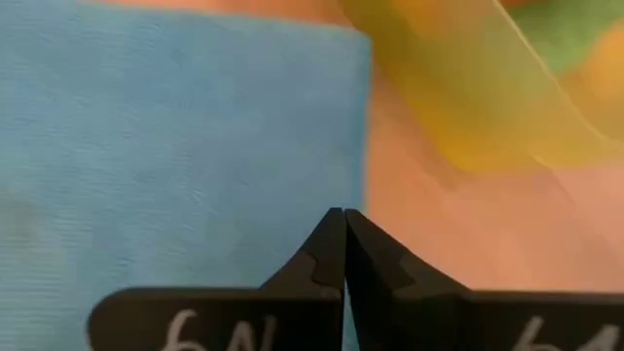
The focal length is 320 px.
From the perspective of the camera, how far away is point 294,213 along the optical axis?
5.20 inches

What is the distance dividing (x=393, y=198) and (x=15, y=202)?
0.148 metres

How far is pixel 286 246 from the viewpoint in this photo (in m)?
0.128

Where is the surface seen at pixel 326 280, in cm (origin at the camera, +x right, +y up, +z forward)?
(0.3, -2.1, 6.3)

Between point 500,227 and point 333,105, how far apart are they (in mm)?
97

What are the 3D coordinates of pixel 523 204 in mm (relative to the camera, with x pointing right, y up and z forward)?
(103, -14, 154)

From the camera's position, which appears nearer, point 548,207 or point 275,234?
point 275,234

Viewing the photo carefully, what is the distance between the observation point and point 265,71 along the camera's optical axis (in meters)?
0.144

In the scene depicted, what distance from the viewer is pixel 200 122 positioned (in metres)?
0.134

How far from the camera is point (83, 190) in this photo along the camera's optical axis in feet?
0.394

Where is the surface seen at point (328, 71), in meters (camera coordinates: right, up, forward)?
(0.008, 0.049, 0.149)

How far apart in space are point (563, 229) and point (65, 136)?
226 millimetres

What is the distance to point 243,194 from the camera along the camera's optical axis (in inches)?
5.13

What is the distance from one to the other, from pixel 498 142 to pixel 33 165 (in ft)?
0.616

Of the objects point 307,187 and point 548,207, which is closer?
point 307,187

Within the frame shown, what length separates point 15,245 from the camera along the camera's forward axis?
112mm

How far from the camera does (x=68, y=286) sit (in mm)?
112

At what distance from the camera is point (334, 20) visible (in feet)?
0.523

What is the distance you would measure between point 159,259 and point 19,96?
0.085m

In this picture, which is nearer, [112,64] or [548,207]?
[112,64]

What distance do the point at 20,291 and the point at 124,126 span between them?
0.068m
